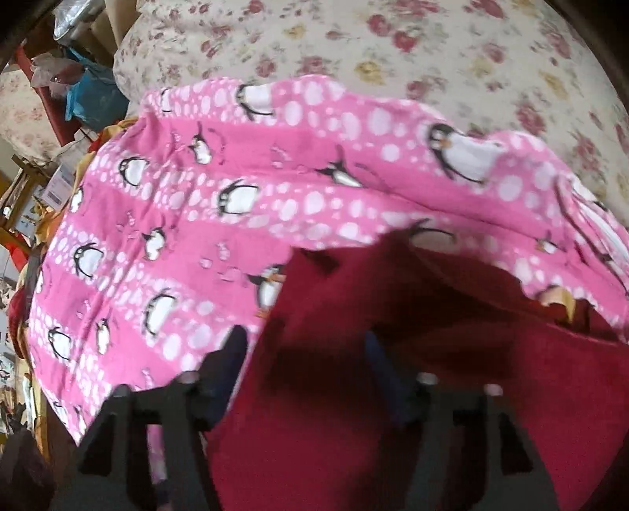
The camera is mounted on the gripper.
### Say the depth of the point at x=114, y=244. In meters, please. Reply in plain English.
0.253m, roughly.

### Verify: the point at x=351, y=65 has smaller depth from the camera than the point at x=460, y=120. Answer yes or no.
no

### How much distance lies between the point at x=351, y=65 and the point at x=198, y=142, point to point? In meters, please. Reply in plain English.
That's roughly 0.209m.

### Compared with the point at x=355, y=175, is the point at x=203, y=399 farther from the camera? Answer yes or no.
no

